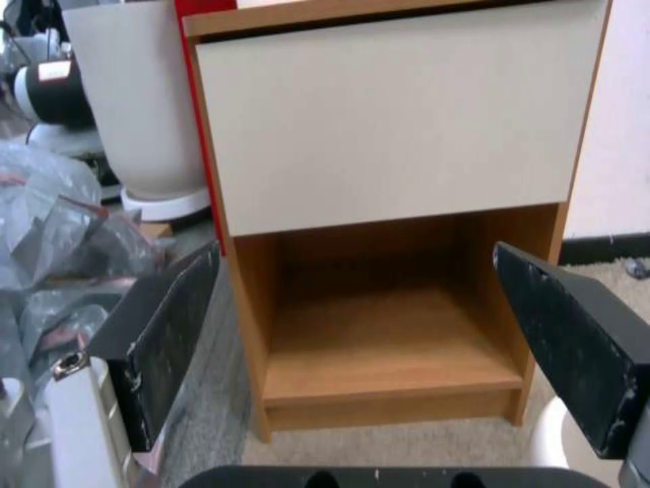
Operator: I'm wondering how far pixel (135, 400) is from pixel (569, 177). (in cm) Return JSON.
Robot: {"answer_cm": 39.4}
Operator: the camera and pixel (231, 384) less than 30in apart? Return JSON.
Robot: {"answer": true}
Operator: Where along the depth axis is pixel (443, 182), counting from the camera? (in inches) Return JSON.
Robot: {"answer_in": 13.2}
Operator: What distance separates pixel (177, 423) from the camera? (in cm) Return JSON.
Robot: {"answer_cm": 55.2}
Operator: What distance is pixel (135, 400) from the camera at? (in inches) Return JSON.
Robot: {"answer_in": 3.0}
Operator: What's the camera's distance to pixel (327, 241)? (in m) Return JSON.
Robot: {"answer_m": 0.721}
